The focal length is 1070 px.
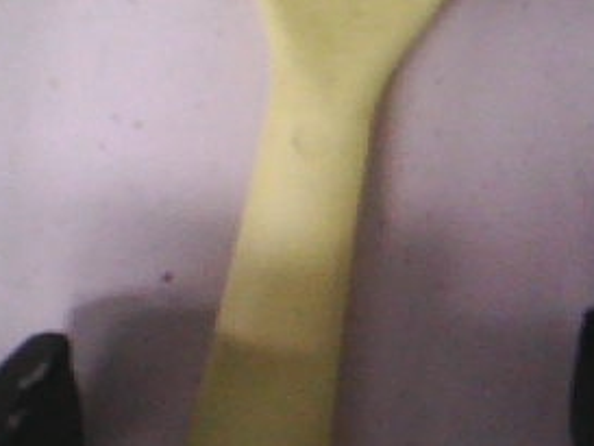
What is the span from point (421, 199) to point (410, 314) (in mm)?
14

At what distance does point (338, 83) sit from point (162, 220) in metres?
0.03

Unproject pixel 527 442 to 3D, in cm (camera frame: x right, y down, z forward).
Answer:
(2.8, 2.6, 13.2)

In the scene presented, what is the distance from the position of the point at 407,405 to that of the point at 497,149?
0.03 m

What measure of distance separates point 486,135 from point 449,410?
33 millimetres

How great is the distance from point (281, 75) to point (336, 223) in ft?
0.06

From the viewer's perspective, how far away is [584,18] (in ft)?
0.42

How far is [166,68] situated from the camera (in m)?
0.13

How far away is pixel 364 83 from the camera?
12.3cm

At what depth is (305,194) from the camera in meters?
0.12

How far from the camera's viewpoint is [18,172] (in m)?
0.14

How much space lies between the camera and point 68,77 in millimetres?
134

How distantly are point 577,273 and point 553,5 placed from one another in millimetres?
33

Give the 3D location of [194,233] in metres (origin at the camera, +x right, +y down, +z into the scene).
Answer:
(-0.013, 0.001, 0.133)

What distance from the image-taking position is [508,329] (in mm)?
131

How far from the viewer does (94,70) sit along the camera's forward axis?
0.13 metres

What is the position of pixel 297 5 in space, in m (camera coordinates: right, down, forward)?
(0.000, -0.025, 0.123)

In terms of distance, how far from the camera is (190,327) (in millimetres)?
134
